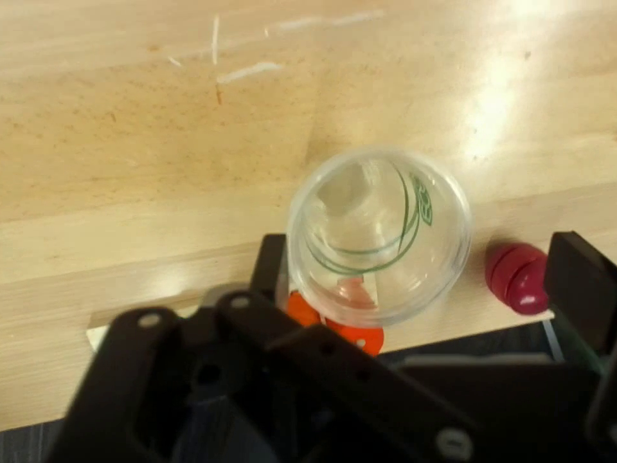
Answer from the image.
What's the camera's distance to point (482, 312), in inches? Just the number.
15

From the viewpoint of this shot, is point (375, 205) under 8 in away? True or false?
False.

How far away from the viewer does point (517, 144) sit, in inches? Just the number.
13

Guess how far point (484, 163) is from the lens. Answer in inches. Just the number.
13

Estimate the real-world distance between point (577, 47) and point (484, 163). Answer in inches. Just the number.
4

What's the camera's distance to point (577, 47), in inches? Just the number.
13

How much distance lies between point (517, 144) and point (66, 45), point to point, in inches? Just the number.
12

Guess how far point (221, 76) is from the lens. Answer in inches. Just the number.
12

